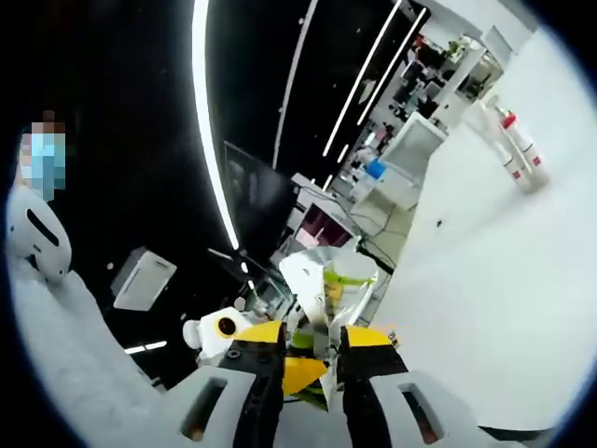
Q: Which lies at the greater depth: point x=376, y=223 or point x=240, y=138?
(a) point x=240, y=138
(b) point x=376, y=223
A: (b) point x=376, y=223
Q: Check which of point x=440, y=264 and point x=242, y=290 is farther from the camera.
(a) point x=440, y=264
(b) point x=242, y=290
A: (b) point x=242, y=290
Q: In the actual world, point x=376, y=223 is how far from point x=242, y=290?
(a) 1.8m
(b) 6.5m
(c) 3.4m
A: (c) 3.4m
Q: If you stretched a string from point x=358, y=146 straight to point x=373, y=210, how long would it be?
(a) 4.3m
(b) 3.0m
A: (b) 3.0m
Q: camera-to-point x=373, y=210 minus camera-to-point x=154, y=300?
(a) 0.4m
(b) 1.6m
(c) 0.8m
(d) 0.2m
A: (b) 1.6m
